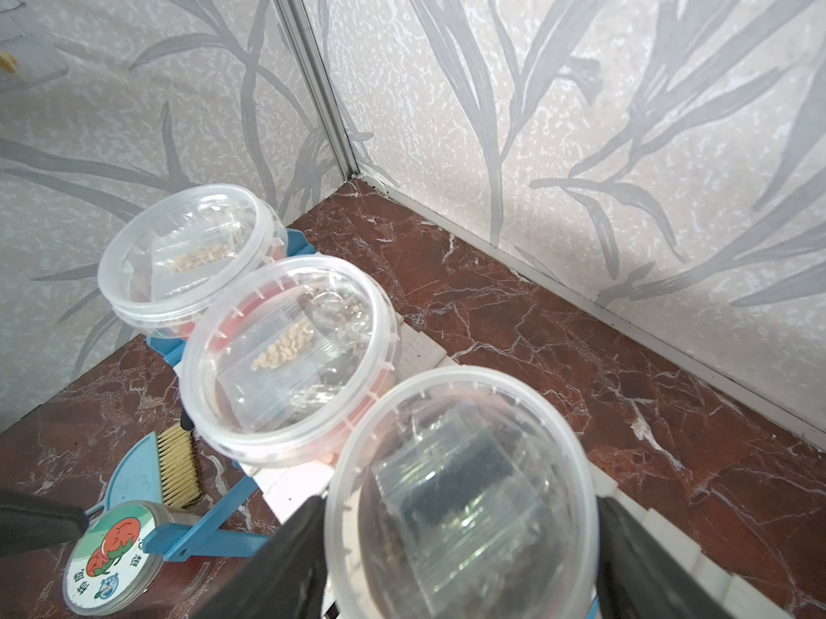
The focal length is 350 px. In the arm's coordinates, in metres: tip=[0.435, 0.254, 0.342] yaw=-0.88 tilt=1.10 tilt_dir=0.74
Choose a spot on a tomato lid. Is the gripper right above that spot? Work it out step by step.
Tomato lid: at (110, 572)
Going straight down, the gripper lands at: (461, 510)
Error right in the image ≈ -0.337 m
Error up in the image ≈ -0.009 m
Image right, in the arm's axes = (cos(yaw), sin(yaw)) = (cos(-0.88), sin(-0.88)) = (0.637, -0.771)
Image up, in the arm's axes = (-sin(yaw), cos(yaw)) = (0.771, 0.637)
Move = error right * image right + error up * image up = -0.337 * (0.637, -0.771) + (-0.009) * (0.771, 0.637) = (-0.222, 0.254) m
Goal = tip + move = (0.435, 0.254) + (-0.222, 0.254) = (0.213, 0.508) m
Length of the move = sqrt((-0.222)^2 + 0.254^2) = 0.337 m
Lined up (within 0.02 m)? 0.337 >= 0.02, so no
